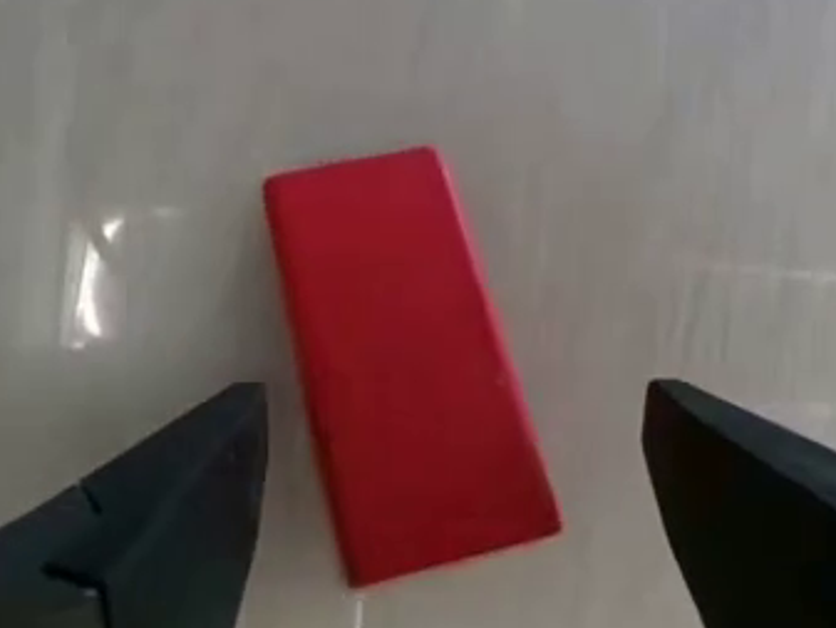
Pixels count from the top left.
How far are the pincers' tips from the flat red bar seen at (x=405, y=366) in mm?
Estimated at 13 millimetres.
